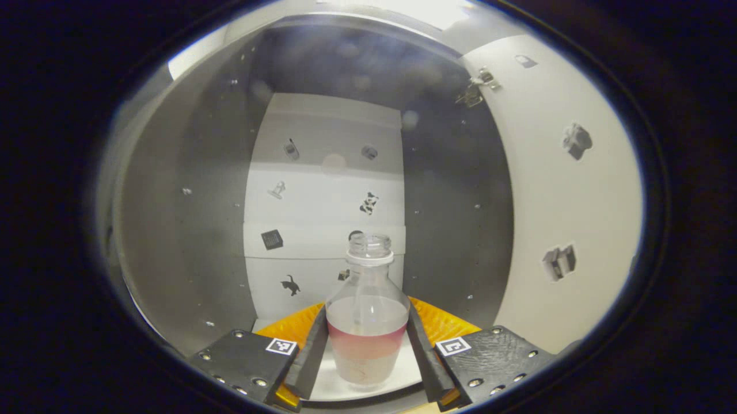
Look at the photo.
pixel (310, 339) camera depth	0.077 m
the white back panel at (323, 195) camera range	0.380 m
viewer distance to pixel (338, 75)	0.297 m
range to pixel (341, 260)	0.376 m
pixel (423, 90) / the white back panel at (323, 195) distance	0.372 m
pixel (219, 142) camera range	0.161 m
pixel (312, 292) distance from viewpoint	0.344 m
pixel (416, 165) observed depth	0.407 m
